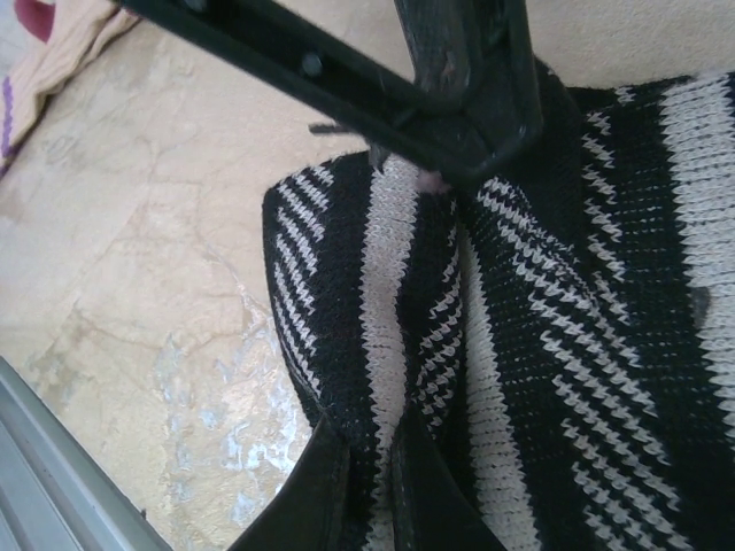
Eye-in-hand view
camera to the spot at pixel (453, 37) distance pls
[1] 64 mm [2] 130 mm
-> 1
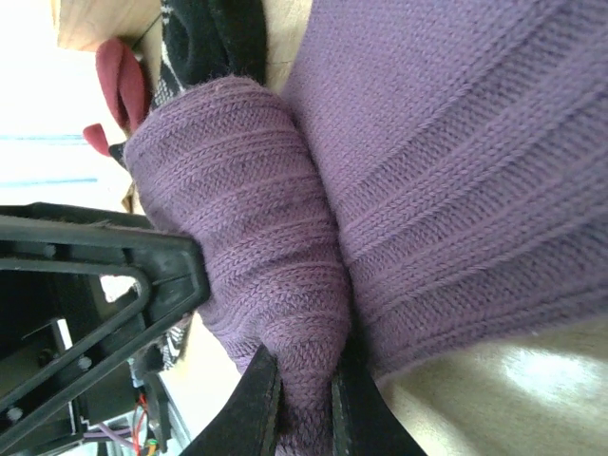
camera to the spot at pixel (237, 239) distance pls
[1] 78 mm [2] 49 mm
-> 1
